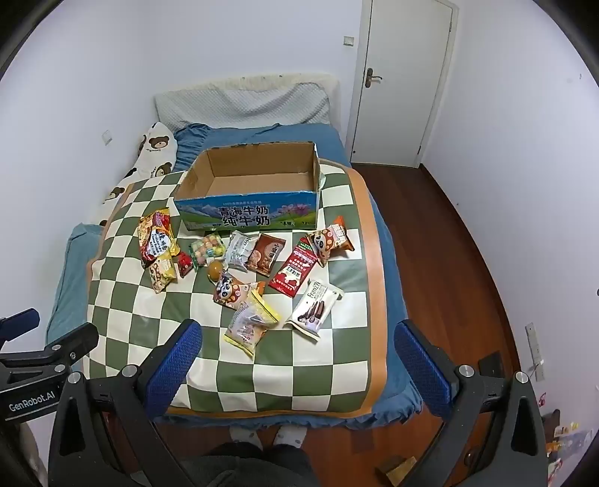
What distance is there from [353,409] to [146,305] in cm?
53.0

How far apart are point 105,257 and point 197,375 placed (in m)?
0.430

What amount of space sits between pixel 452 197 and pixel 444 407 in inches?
88.74

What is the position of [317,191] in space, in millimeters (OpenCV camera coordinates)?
(40, -131, 479)

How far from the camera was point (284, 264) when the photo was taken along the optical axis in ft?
1.581

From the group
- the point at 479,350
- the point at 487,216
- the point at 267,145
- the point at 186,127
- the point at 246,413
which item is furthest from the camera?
the point at 186,127

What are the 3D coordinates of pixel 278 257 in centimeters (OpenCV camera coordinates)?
(-4.3, 0.9, 50.2)

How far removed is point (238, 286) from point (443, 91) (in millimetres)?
2326

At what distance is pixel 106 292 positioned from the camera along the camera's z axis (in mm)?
439

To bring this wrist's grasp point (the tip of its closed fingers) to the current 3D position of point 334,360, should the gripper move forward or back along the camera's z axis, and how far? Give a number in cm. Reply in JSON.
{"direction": "forward", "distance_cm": 28.1}

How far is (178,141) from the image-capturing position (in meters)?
1.491

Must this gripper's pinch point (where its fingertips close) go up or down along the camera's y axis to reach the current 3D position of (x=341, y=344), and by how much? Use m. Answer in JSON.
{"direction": "down", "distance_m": 0.140}

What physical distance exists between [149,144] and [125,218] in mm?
1072

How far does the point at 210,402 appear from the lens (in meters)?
0.394

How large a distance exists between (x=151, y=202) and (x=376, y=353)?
2.441 feet

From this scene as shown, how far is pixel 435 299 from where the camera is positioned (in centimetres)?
128.1

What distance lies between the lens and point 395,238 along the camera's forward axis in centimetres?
156.1

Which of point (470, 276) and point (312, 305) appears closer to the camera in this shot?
point (312, 305)

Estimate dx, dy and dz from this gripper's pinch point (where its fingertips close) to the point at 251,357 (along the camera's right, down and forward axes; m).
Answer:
(-0.093, 0.166, 0.284)

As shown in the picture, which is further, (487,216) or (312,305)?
(487,216)

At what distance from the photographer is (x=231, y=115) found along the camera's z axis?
5.131 feet

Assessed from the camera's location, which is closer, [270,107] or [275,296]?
[275,296]

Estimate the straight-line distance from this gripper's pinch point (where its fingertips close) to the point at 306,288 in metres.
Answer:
0.343

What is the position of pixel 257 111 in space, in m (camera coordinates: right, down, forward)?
(-0.324, -1.121, 1.566)

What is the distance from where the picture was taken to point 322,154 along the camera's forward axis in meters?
1.399

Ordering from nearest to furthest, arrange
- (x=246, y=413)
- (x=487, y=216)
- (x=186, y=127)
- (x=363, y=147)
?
(x=246, y=413), (x=487, y=216), (x=186, y=127), (x=363, y=147)

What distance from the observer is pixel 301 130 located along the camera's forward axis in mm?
1585
